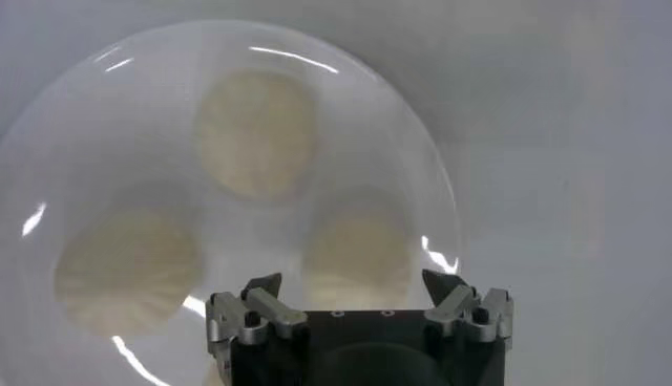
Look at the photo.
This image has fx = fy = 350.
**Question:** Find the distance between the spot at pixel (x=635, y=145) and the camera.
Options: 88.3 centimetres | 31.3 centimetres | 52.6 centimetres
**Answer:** 31.3 centimetres

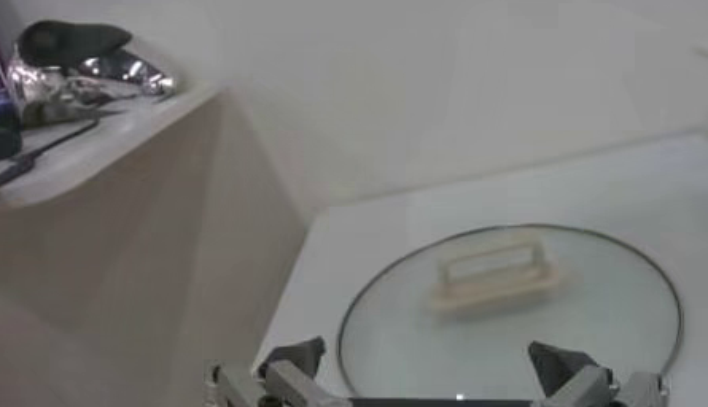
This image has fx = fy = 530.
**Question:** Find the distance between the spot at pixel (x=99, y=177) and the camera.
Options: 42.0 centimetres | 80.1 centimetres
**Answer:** 80.1 centimetres

